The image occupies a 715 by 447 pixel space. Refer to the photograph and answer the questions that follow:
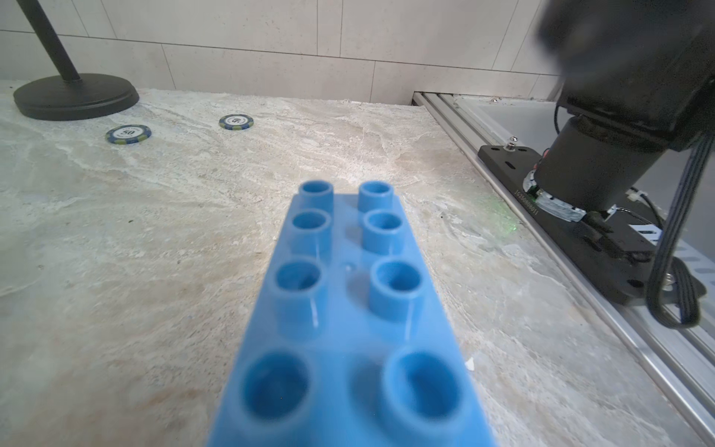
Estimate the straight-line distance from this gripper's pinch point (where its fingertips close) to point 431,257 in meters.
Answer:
0.102

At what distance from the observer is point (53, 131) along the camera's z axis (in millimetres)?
235

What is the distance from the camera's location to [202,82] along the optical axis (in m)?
0.414

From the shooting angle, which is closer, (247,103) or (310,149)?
(310,149)

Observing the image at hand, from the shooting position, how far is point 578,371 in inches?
5.00

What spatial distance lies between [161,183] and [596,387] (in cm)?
30.2

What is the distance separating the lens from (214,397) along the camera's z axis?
0.345ft

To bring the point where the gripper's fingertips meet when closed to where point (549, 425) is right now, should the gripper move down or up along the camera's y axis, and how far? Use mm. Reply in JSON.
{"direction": "down", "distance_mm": 29}

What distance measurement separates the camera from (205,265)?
0.150m

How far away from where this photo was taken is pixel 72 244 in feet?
0.494

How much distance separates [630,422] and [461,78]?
47.4cm

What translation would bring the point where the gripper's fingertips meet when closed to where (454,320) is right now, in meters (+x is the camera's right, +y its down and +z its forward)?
(0.060, -0.005, 0.045)

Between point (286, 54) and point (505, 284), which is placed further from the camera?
point (286, 54)

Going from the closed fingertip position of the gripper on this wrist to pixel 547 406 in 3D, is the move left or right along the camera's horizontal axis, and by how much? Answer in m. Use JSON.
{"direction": "right", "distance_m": 0.092}

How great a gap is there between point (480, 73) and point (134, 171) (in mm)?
518

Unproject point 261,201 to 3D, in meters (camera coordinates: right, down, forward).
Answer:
(-0.067, -0.023, 0.195)

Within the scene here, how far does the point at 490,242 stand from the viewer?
18.6cm

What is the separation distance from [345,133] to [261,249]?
0.609ft

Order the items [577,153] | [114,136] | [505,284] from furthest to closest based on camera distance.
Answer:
1. [114,136]
2. [577,153]
3. [505,284]

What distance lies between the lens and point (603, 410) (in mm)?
116

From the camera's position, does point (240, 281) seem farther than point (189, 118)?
No

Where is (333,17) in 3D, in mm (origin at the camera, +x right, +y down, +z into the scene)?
(-22, -306, 377)

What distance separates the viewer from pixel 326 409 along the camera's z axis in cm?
3.5

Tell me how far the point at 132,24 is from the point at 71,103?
19.0 centimetres

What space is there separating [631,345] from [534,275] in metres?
0.054

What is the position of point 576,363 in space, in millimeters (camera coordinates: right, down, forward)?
(120, 63, 130)

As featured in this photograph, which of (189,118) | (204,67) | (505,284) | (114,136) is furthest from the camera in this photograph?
(204,67)
